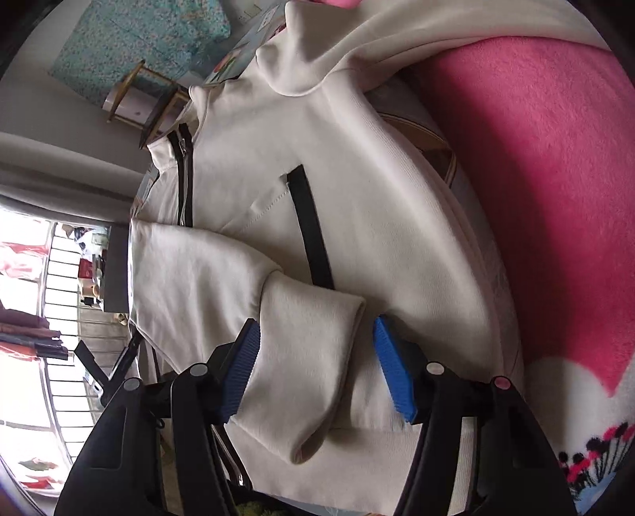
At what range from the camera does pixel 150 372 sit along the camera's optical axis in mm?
311

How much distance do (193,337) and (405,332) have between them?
0.209 metres

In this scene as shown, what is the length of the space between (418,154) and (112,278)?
1712mm

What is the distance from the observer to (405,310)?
4.53 inches

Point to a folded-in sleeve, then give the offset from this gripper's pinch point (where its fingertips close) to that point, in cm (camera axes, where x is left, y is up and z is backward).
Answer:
[310,357], offset (0.4, -2.1, -1.1)

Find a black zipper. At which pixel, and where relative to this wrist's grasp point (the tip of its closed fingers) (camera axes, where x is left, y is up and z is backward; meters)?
[185,178], offset (0.187, 0.157, -0.171)

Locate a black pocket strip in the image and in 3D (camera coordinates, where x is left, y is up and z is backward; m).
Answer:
[314, 230], at (0.001, 0.022, -0.163)

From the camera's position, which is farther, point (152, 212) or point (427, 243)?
point (152, 212)

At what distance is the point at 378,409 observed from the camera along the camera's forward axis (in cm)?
11.5

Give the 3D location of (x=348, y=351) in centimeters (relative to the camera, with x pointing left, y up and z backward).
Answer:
(-1.9, -4.9, -12.7)

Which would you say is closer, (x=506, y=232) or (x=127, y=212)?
(x=506, y=232)

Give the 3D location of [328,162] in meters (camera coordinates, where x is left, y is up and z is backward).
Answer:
(-0.009, 0.069, -0.159)

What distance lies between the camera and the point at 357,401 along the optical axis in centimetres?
12.4

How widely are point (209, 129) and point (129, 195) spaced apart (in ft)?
5.782

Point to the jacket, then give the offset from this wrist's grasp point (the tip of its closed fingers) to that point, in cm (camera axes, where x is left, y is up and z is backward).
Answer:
(356, 191), offset (-2.4, 8.0, -1.3)

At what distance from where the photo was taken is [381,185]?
5.16 inches

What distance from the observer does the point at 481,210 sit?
112mm

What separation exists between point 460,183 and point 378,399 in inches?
5.09

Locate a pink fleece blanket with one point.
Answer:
(536, 199)

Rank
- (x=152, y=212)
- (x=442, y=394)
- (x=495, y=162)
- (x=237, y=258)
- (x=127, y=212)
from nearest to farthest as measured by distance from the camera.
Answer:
(x=442, y=394)
(x=495, y=162)
(x=237, y=258)
(x=152, y=212)
(x=127, y=212)

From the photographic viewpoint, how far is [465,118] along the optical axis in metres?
0.116

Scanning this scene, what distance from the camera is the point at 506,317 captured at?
0.096 meters
